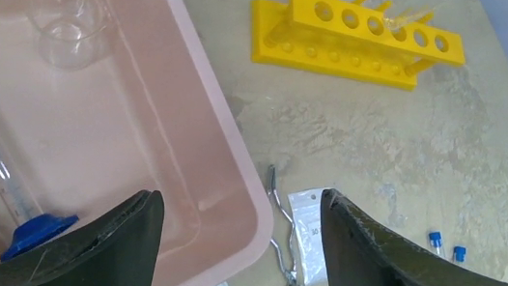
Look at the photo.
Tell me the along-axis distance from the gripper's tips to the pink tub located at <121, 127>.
Around 17.8 centimeters
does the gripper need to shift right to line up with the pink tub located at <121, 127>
No
